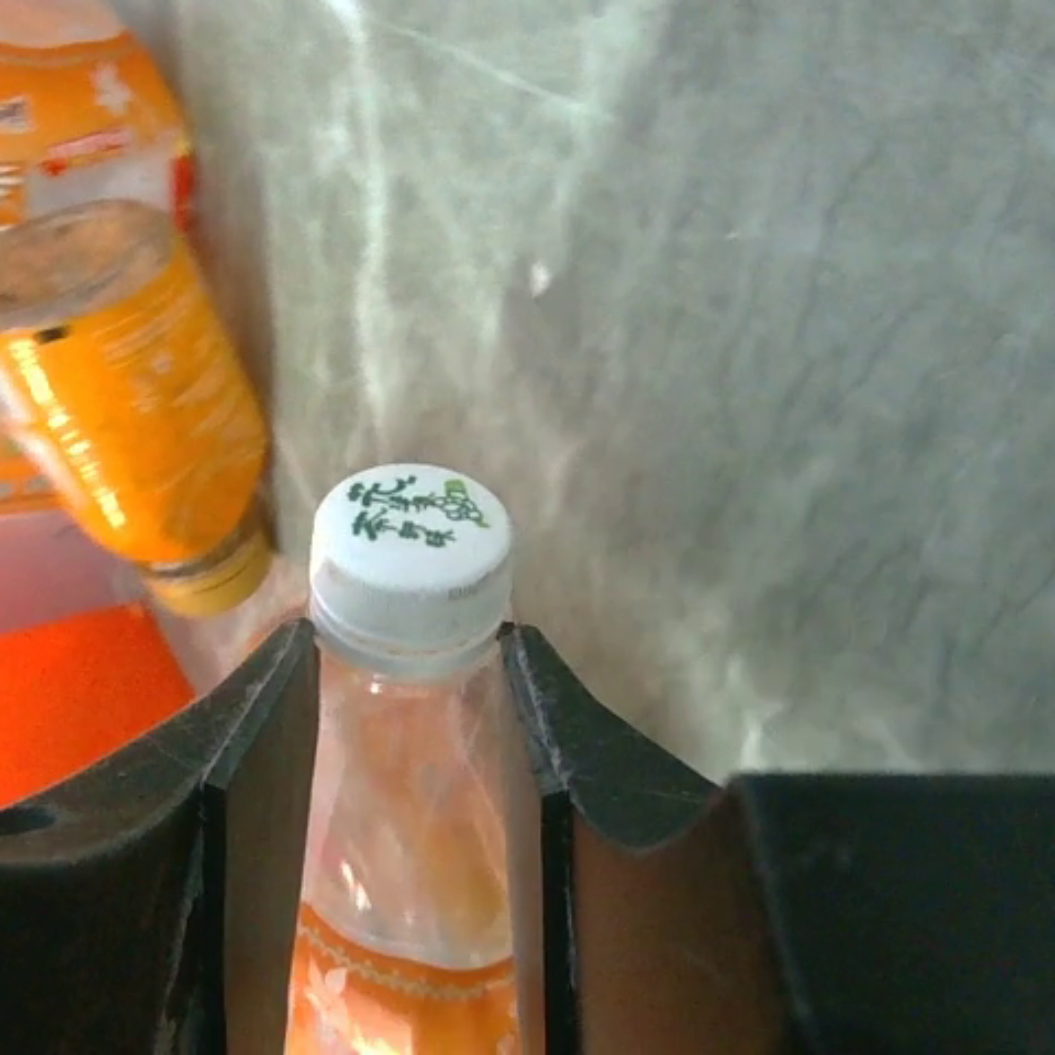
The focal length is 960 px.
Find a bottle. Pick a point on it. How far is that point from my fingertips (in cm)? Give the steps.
Where the fingertips would meet: pixel (415, 643), depth ≈ 14.9 cm
Bottle: pixel (82, 328), depth ≈ 21.7 cm
Ahead = object depth − fingertip depth = 21.7 − 14.9 = 6.8 cm
Right of the fingertips ≈ -7.9 cm
Down from the fingertips ≈ -6.3 cm
Distance = √(ahead² + right² + down²) = √(6.8² + (-7.9)² + (-6.3)²) = 12.2 cm
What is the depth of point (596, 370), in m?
0.15
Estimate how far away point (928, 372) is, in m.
0.11
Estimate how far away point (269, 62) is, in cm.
22.0
